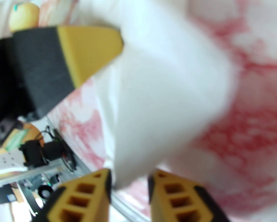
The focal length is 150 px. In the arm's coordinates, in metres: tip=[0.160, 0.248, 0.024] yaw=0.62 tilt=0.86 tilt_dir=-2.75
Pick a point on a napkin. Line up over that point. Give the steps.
Napkin: pixel (162, 86)
Where the gripper would land: (134, 175)
Offset right in the image ≈ 0.005 m
Offset up in the image ≈ 0.059 m
Image right, in the arm's axes = (cos(yaw), sin(yaw)) = (cos(0.62), sin(0.62)) = (0.814, 0.581)
Image up, in the arm's axes = (-sin(yaw), cos(yaw)) = (-0.581, 0.814)
Move = offset right * image right + offset up * image up = 0.005 * (0.814, 0.581) + 0.059 * (-0.581, 0.814) = (-0.030, 0.051) m
New position = tip + move = (0.160, 0.248) + (-0.030, 0.051) = (0.130, 0.299) m
Distance to move = sqrt((-0.030)^2 + 0.051^2) = 0.059 m
Lined up to begin with (within 0.02 m)? 0.059 >= 0.02, so no
